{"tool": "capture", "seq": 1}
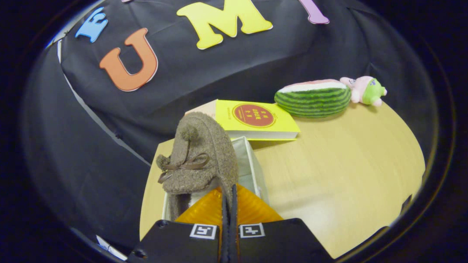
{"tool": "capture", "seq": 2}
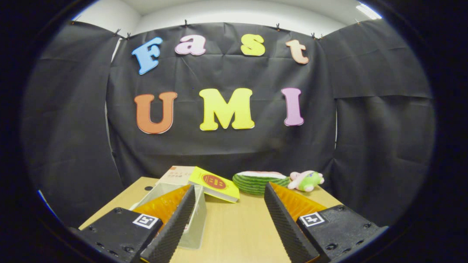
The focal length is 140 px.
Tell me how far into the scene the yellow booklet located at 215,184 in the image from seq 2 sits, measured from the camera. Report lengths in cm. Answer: Somewhere near 62.7 cm.
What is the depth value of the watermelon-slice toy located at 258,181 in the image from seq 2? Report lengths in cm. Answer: Close to 62.6 cm.
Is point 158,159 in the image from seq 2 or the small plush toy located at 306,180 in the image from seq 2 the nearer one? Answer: That would be the small plush toy located at 306,180 in the image from seq 2.
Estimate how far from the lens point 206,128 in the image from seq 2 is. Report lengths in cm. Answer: Approximately 87.5 cm.
